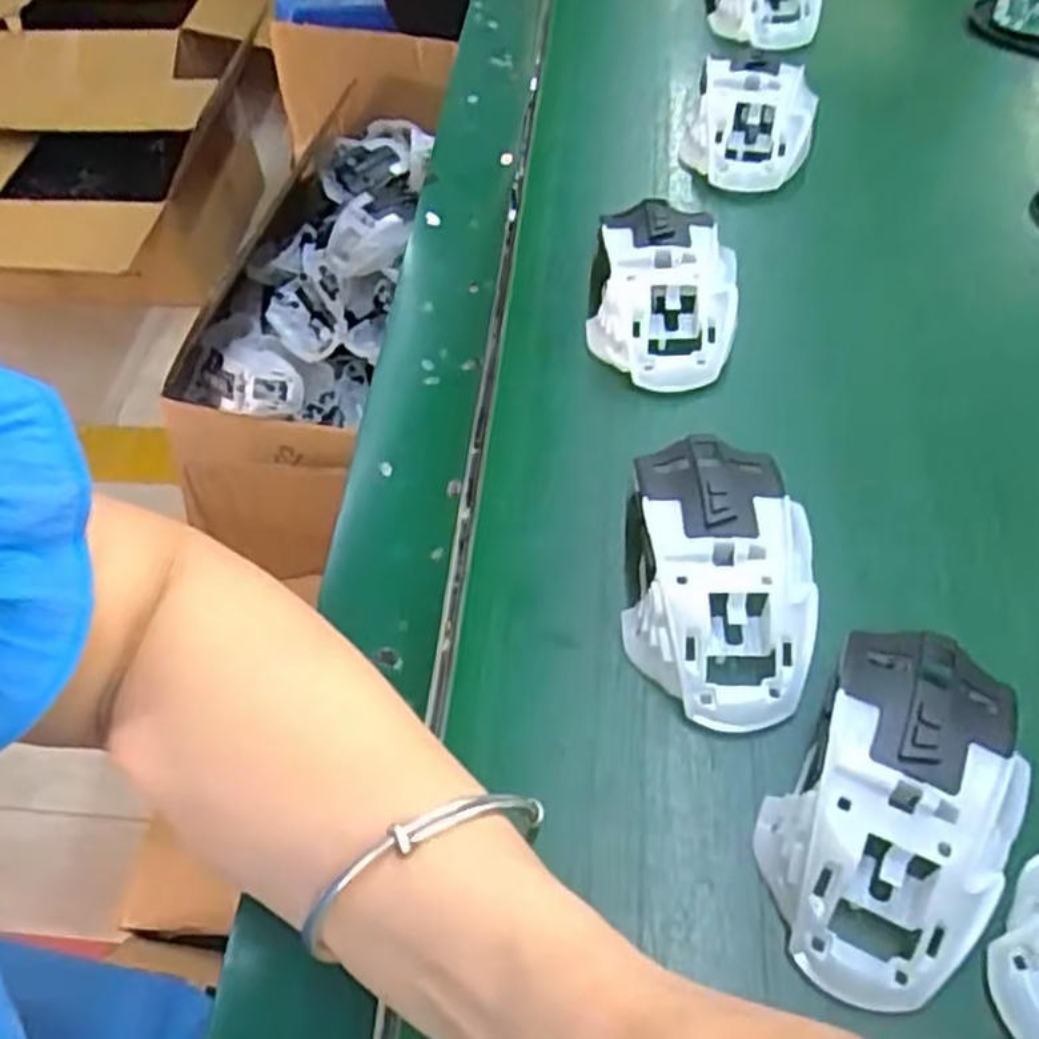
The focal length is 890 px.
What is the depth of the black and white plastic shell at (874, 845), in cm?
27.4
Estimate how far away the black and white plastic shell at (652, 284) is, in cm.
41.8
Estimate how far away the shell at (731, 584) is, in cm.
32.5
